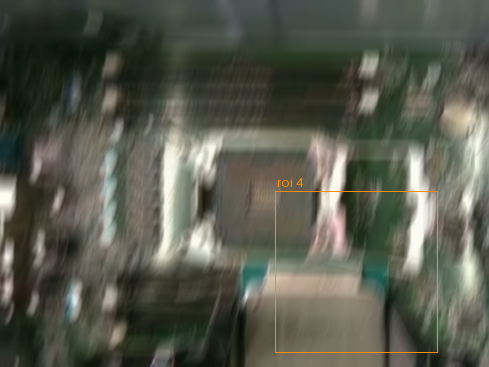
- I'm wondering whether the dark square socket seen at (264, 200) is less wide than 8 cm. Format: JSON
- {"value": true}
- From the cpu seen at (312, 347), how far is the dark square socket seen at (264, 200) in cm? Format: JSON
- {"value_cm": 15.4}
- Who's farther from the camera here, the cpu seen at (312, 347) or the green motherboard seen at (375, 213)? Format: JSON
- {"value": "green motherboard"}
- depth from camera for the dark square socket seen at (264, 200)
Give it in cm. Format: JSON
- {"value_cm": 29.5}
